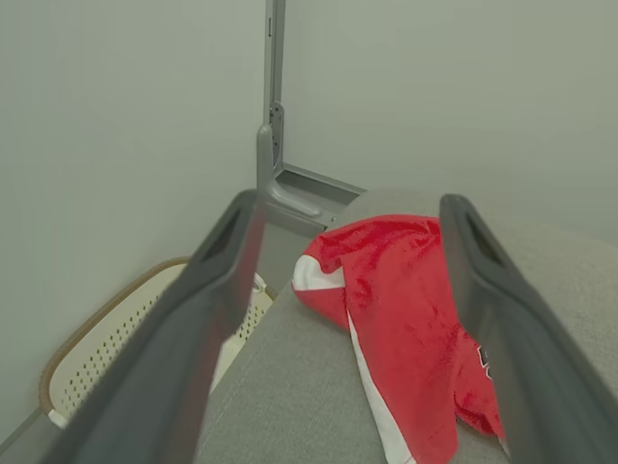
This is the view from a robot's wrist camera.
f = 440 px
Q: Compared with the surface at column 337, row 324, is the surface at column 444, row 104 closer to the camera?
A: No
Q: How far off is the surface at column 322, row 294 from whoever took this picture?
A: 41.0 centimetres
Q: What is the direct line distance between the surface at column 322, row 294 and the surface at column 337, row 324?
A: 3.3 centimetres
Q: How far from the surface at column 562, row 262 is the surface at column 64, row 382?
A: 62.8 centimetres
